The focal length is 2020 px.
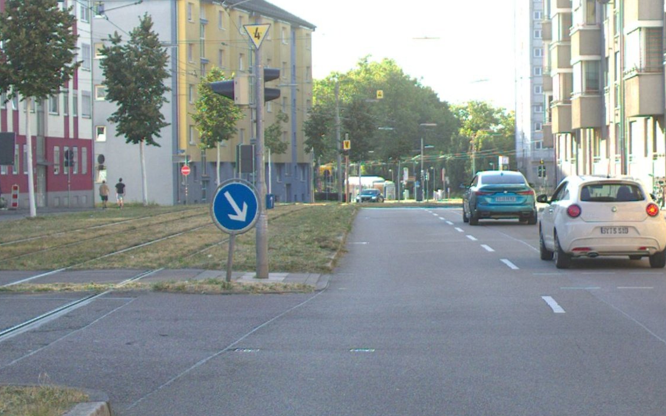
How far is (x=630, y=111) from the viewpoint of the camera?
76.9 meters

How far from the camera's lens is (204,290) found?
78.3 ft

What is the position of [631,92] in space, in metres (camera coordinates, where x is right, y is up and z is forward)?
(11.34, 4.34, 76.42)

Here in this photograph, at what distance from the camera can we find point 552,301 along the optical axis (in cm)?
2308

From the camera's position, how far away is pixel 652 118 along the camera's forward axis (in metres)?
71.8

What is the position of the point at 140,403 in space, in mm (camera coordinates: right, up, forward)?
(-1217, -1232, 12861)

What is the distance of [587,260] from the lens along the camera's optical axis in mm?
30480

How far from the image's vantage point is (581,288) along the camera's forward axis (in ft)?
83.3

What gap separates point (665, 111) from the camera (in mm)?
62779

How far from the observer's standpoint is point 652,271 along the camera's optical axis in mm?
29734

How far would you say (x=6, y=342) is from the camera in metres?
17.1
